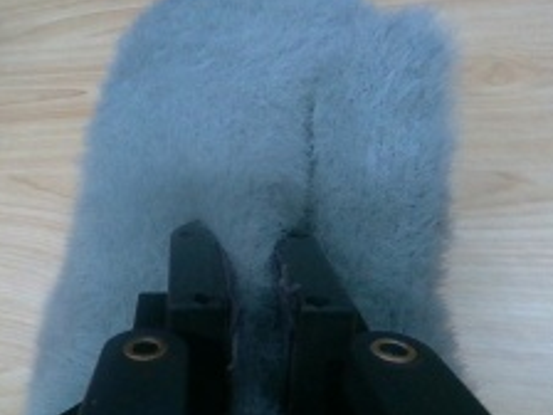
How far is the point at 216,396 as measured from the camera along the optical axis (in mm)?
76

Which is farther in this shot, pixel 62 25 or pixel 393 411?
pixel 62 25

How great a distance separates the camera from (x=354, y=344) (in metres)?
0.07

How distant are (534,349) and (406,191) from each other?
8.3 cm

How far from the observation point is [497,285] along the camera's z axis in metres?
0.21

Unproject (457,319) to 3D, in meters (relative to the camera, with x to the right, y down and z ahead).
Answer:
(0.062, 0.040, 0.200)

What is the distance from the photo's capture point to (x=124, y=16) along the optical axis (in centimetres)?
31.6

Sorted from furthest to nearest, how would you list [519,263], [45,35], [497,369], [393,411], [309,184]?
[45,35] → [519,263] → [497,369] → [309,184] → [393,411]

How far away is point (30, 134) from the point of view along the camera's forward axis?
0.27 meters

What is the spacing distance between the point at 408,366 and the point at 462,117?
0.20 meters

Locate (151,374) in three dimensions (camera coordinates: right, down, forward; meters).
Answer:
(-0.015, 0.020, 0.063)

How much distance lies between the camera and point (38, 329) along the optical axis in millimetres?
204

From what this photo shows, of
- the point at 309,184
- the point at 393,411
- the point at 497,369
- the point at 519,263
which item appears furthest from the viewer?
the point at 519,263

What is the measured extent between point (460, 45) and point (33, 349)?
0.24 meters

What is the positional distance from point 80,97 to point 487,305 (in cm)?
21.6

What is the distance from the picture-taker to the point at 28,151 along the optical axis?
0.26 m

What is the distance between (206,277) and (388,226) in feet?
0.23

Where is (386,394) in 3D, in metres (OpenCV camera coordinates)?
(0.013, 0.022, 0.064)

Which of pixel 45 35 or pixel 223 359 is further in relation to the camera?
pixel 45 35

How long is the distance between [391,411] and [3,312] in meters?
0.20

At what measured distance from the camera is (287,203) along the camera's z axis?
0.15 metres

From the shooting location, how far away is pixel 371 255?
13.2cm

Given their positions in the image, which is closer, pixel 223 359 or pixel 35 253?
pixel 223 359
